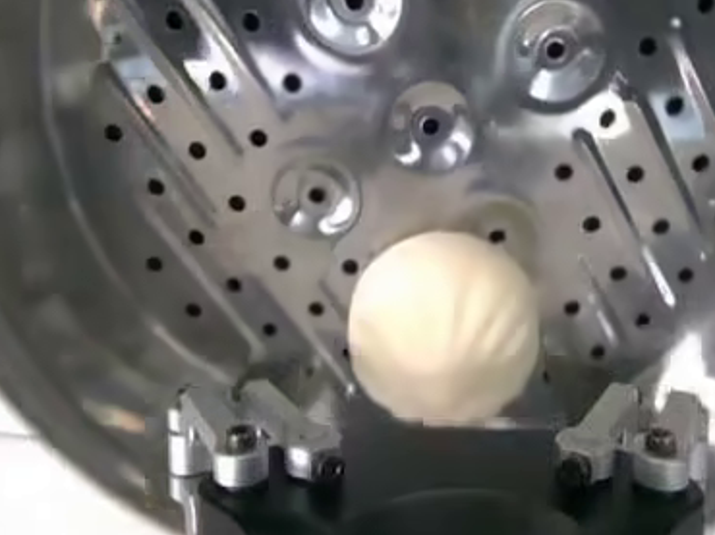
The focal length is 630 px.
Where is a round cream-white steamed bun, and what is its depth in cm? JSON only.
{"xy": [445, 304], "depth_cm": 22.2}
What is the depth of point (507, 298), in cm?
22.7
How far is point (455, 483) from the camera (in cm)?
14.6
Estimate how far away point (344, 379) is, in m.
0.282
